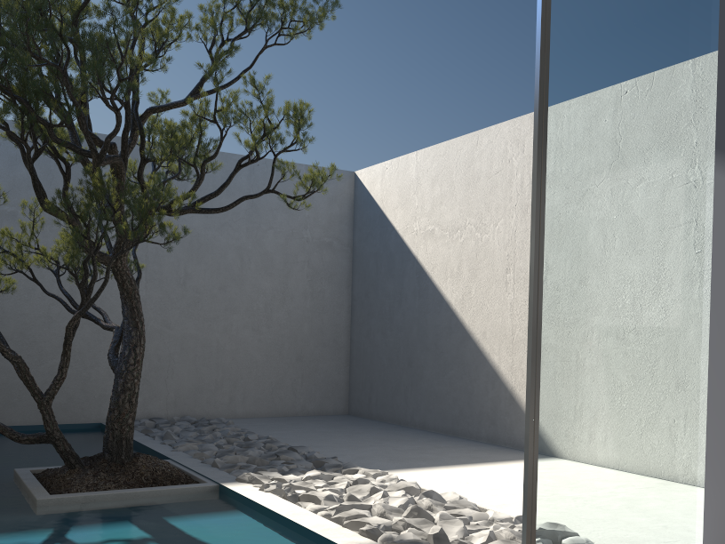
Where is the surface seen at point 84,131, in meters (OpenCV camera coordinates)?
(-1.34, -0.67, 3.91)

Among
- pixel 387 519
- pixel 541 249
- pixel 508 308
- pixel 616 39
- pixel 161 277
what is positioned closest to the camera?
pixel 541 249

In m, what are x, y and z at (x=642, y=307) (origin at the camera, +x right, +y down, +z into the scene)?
(1.02, 0.13, 2.83)

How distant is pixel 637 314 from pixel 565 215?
0.49 meters

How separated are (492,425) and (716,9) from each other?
13.9 feet

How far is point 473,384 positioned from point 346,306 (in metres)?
2.39

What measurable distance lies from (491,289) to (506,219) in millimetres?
612

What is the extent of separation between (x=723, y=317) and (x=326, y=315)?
20.0 feet

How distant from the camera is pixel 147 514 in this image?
4.00 m

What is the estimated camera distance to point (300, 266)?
28.4 feet

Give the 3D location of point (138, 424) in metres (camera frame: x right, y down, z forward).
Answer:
(-2.09, 1.42, 7.27)

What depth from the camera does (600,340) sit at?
2.72 m

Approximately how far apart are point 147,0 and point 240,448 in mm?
3153

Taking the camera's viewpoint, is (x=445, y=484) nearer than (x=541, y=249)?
No

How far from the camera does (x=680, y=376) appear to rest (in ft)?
9.57

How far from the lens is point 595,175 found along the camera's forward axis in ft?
8.99

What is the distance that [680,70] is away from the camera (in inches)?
117

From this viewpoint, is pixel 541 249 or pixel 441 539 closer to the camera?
pixel 541 249

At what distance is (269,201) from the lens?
850 cm

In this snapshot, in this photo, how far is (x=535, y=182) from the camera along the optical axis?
2.59 m

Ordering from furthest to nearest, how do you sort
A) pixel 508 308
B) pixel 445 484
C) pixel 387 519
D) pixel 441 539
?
pixel 508 308, pixel 445 484, pixel 387 519, pixel 441 539

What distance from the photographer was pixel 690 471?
2928mm
